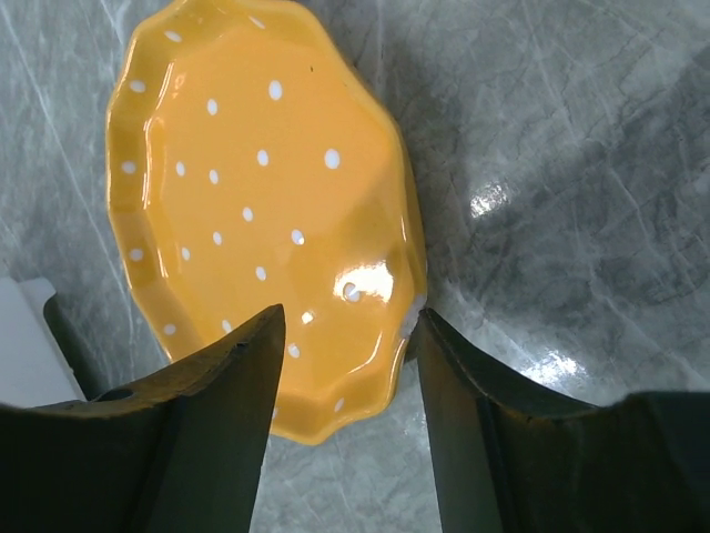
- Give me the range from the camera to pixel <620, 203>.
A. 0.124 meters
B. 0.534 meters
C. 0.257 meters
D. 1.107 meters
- A
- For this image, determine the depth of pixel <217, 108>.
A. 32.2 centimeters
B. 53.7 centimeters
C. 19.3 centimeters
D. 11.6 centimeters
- C
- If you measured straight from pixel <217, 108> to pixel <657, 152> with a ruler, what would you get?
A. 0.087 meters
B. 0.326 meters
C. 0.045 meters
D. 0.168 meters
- D
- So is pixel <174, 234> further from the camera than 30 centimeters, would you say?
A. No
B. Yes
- A
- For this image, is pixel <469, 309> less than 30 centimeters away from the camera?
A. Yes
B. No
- A
